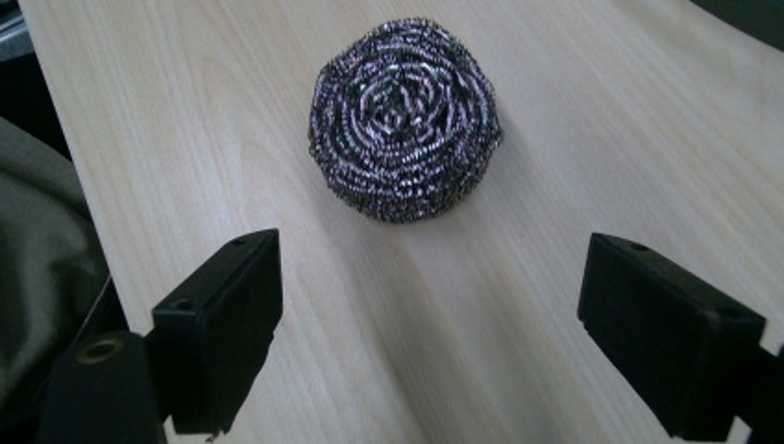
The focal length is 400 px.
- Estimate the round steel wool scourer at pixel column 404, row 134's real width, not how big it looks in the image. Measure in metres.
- Approximately 0.05 m.
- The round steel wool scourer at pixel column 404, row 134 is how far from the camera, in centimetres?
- Approximately 11 cm.
